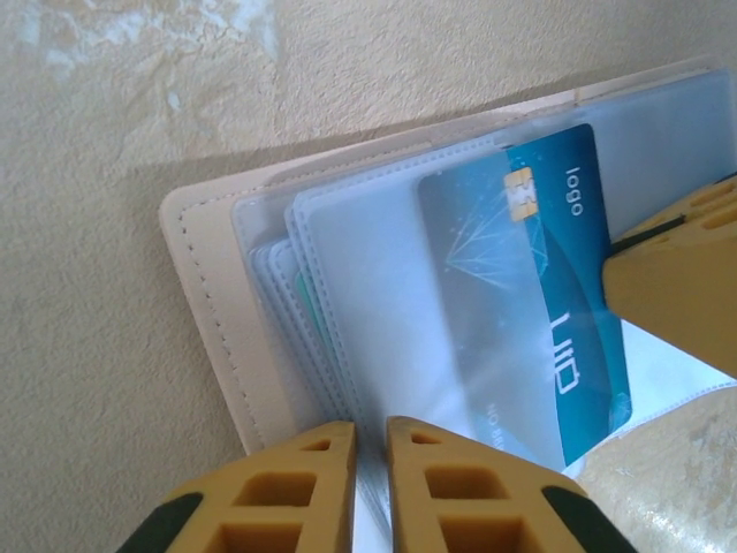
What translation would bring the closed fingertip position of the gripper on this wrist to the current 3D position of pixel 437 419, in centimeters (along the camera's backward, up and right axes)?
(-0.6, 0.2, 1.5)

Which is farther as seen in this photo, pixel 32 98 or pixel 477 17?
pixel 477 17

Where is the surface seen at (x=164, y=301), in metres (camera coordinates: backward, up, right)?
(-0.085, -0.005, -0.038)

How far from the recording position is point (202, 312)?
0.09m

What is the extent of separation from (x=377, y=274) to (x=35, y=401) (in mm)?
66

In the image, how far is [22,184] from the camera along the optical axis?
0.07 meters

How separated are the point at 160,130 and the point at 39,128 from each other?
0.060ft

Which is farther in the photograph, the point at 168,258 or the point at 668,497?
the point at 668,497

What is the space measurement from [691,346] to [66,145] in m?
0.13

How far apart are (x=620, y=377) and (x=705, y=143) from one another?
0.07 m

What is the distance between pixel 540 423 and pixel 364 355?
0.177 feet

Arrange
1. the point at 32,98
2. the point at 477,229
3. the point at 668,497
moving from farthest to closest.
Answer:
1. the point at 668,497
2. the point at 477,229
3. the point at 32,98

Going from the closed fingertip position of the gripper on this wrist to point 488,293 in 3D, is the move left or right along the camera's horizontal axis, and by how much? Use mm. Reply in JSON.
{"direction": "right", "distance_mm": 27}

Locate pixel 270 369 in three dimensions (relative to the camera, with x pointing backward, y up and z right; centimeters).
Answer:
(-9.3, -2.0, -1.9)

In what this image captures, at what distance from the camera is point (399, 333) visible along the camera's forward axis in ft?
0.30

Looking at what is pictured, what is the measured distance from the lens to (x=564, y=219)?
0.354ft

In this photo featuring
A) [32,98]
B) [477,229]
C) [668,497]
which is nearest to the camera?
[32,98]

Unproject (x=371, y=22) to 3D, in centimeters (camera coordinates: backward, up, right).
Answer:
(-9.3, 5.2, 0.2)

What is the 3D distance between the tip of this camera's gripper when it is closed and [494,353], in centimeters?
3.5

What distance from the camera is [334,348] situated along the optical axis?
0.09 m

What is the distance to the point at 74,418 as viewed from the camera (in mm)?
81

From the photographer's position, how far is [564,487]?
6.2 centimetres

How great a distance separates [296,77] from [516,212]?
0.06 m

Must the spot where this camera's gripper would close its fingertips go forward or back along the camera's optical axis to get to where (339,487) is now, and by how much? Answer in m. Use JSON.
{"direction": "back", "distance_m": 0.028}

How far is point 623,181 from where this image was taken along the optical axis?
11.8 cm

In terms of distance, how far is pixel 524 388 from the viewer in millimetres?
109

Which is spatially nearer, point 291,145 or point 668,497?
point 291,145
